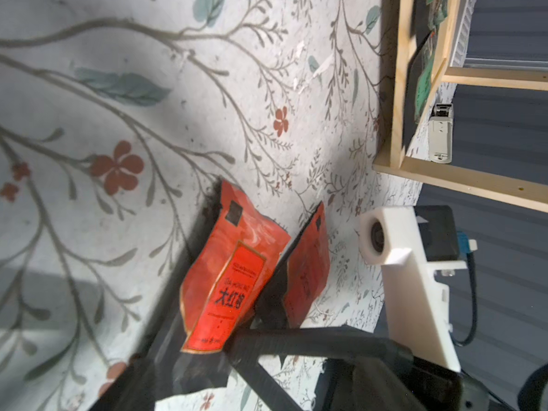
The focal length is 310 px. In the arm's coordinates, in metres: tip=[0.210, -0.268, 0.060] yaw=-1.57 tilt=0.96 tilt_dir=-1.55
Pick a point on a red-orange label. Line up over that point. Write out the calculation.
Red-orange label: pixel (235, 292)
Where the gripper would land: (154, 307)
Offset right in the picture ~ 0.038 m
Offset up in the picture ~ -0.015 m, after correcting for the viewing angle (in raw pixels, the point is above the landing spot)
Picture right, in the arm's axes = (cos(yaw), sin(yaw)) = (cos(-1.57), sin(-1.57)) = (0.001, -1.000)
Picture up, in the arm's axes = (-sin(yaw), cos(yaw)) = (1.000, 0.001)
Move = offset right * picture right + offset up * picture up = 0.038 * (0.001, -1.000) + (-0.015) * (1.000, 0.001) = (-0.015, -0.038) m
Target = tip + move = (0.210, -0.268) + (-0.015, -0.038) = (0.195, -0.306) m
Distance to move = sqrt((-0.015)**2 + (-0.038)**2) = 0.041 m
Lined up to begin with (within 0.02 m)? 0.041 >= 0.02, so no
